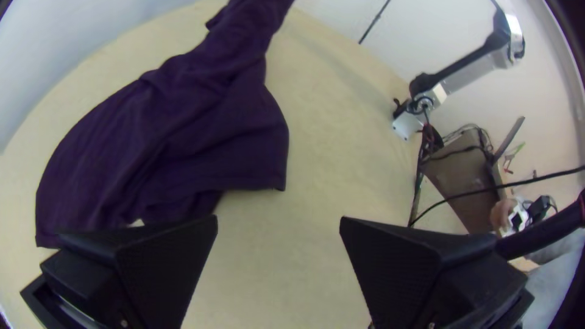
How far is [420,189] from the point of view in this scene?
37.7 cm

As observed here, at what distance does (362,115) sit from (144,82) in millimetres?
418

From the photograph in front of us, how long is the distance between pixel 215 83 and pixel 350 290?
14.34 inches

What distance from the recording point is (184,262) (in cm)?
7.3

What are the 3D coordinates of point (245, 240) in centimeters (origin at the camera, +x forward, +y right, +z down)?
(24.7, -4.0, 8.9)

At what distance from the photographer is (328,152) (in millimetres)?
342

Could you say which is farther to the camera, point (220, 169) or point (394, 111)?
point (394, 111)

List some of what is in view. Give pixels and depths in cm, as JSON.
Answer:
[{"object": "shirt", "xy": [183, 134], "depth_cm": 25.0}]

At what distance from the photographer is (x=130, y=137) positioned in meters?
0.230

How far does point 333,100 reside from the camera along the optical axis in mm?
403

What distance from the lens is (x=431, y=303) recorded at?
0.038 meters

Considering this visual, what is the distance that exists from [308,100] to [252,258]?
0.289m

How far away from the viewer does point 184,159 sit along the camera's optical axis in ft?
0.834

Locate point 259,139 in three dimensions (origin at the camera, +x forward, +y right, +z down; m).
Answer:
(0.296, -0.025, -0.042)

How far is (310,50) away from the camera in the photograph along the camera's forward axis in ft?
1.531

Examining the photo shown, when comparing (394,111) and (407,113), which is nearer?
(407,113)

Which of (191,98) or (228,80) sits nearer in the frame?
(191,98)

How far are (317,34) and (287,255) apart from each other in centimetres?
58.5
